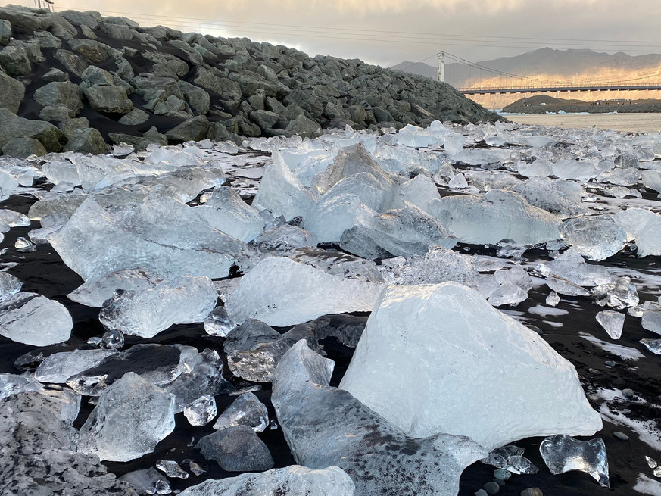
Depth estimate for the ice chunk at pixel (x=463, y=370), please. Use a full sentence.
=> From the lens, the ice chunk at pixel (x=463, y=370) is about 2.10 m away.
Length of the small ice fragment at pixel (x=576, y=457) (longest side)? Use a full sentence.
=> The length of the small ice fragment at pixel (x=576, y=457) is about 0.24 m.
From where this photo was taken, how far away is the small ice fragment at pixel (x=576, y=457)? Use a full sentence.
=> The depth at the small ice fragment at pixel (x=576, y=457) is 2.05 m.
